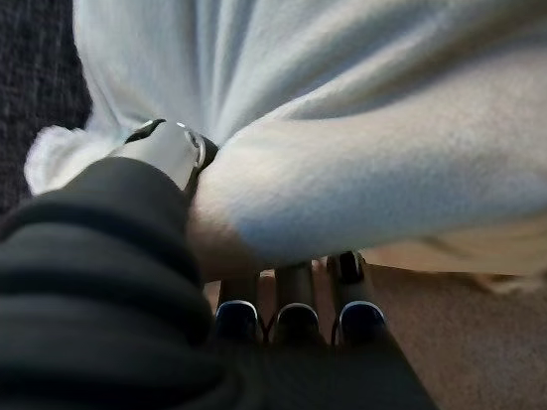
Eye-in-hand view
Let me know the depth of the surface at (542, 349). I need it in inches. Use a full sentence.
The z-distance from the camera to the surface at (542, 349) is 12.8 inches.
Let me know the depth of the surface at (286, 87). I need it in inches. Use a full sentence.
The z-distance from the camera to the surface at (286, 87) is 3.1 inches.
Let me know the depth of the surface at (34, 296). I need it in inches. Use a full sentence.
The z-distance from the camera to the surface at (34, 296) is 1.7 inches.
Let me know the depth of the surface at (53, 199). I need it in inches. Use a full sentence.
The z-distance from the camera to the surface at (53, 199) is 1.9 inches.
